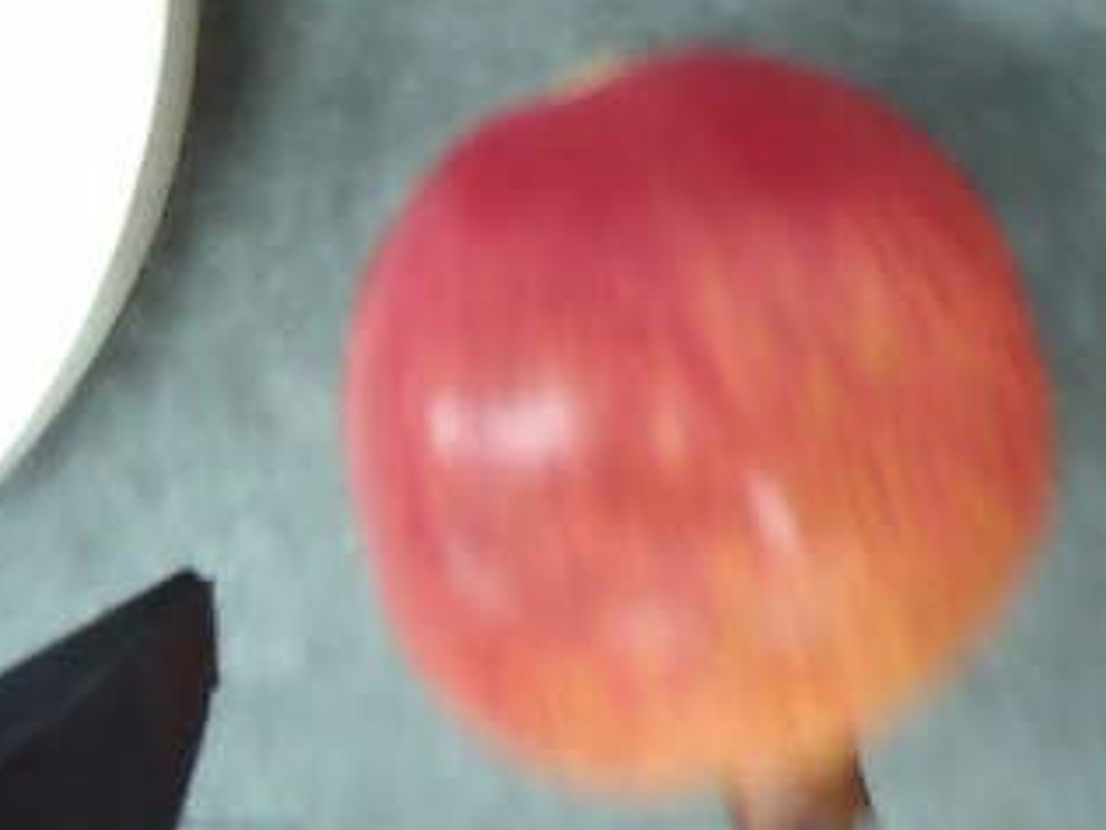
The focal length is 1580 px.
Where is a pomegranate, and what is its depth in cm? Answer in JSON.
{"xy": [698, 404], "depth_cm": 14.4}
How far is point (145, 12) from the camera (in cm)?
22.3
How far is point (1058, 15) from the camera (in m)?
0.208
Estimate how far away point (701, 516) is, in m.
0.142
